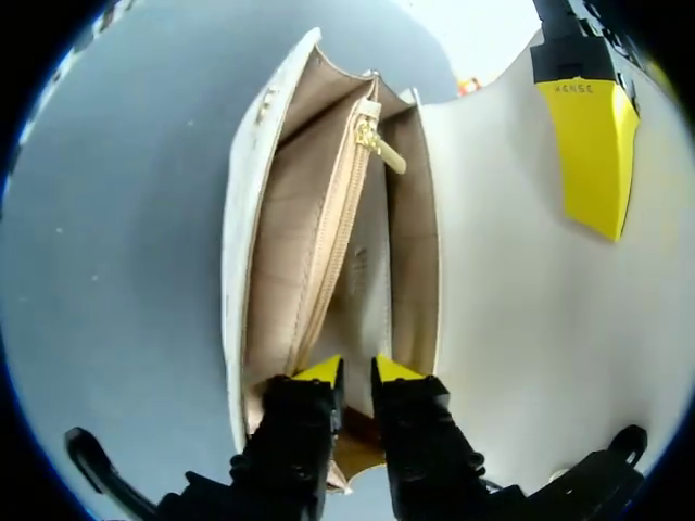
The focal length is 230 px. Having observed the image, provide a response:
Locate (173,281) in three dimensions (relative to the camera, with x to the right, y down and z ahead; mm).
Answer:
(-124, 8, 120)

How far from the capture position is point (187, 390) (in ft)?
0.390

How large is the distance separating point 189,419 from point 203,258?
0.420 feet

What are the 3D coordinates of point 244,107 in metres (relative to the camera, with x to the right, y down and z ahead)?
(-0.095, -0.138, 0.144)

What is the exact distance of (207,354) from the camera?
0.133 meters

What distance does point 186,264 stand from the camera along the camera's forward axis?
126 mm

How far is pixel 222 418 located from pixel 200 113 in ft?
0.801

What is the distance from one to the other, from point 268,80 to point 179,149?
0.355ft

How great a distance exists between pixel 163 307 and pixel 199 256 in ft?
0.148

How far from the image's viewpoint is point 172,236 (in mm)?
119

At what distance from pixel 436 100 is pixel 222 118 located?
1.308 feet

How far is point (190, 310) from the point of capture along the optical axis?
0.419 feet

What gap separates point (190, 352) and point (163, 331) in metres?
0.025

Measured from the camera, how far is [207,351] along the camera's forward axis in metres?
0.134

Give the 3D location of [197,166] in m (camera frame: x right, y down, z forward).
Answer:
(-0.116, -0.075, 0.126)

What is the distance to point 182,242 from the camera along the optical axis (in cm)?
12.4

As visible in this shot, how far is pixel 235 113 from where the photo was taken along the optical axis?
0.139 m

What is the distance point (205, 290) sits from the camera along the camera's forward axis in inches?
5.34
